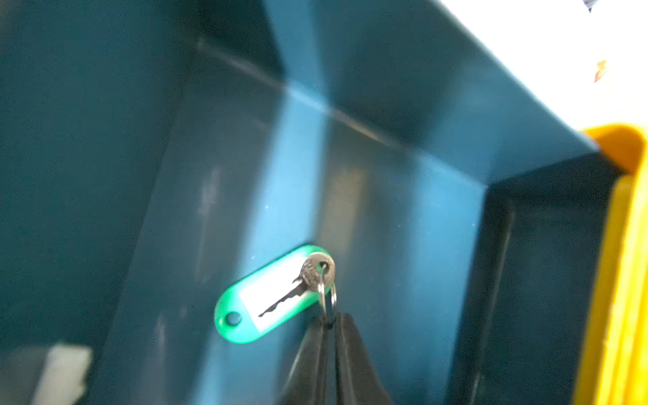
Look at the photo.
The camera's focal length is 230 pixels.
The green-tagged key at pixel (269, 298) sits 9 cm from the camera.
Of the spot at (493, 297) and the spot at (152, 127), the one farther from the camera is the spot at (493, 297).
In terms of distance to the camera, between the spot at (422, 385) and the spot at (276, 122) the larger belongs to the spot at (422, 385).
Of the spot at (487, 220) and the spot at (512, 170), the camera is closer to the spot at (512, 170).
The estimated depth of the spot at (407, 331) from the camera is 12 cm.
Measured point to point, the spot at (407, 331) and the green-tagged key at pixel (269, 298) are 8 cm apart.
